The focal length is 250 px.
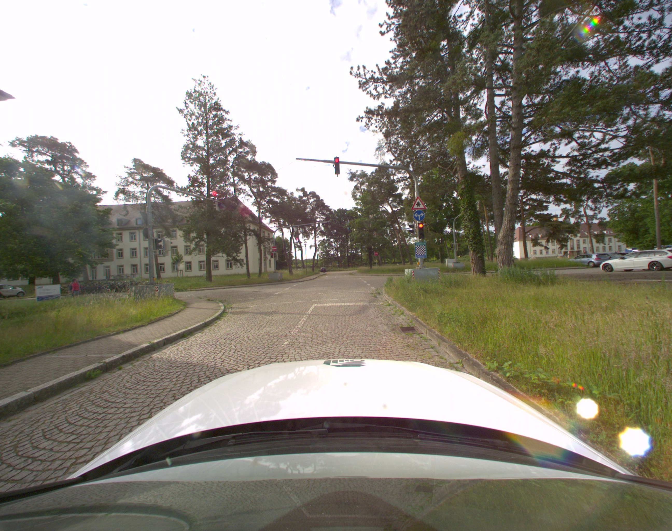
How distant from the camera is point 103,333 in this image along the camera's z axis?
20.6 feet

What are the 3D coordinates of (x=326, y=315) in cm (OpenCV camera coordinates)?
(-43, 156, 767)

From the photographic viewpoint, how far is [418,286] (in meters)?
8.72

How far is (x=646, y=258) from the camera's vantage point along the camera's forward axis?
16.8 m

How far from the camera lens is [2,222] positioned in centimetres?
2073

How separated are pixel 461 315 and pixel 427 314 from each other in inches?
59.5

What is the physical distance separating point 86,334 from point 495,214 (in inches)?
657

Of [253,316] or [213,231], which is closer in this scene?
[253,316]

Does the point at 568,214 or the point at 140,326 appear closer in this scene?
the point at 140,326

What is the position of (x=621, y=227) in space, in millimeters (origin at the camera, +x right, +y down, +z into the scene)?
(84089, -10827, 75267)

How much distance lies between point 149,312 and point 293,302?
5145mm

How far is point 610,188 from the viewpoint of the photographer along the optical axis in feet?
40.6

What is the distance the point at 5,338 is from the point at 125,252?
62824mm

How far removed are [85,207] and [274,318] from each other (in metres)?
29.9

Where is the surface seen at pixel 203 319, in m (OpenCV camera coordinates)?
(-4.44, 1.78, 8.16)

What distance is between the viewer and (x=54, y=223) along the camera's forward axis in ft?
75.2

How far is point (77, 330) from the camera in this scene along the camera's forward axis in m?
6.36

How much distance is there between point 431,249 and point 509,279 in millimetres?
34258

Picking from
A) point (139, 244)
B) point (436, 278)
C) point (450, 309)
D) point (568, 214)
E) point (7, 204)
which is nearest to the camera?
point (450, 309)

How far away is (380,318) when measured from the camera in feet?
23.4

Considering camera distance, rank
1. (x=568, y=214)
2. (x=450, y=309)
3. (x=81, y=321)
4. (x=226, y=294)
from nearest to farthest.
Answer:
(x=450, y=309) < (x=81, y=321) < (x=226, y=294) < (x=568, y=214)

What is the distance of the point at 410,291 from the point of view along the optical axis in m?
9.60

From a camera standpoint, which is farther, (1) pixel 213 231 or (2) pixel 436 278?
(1) pixel 213 231
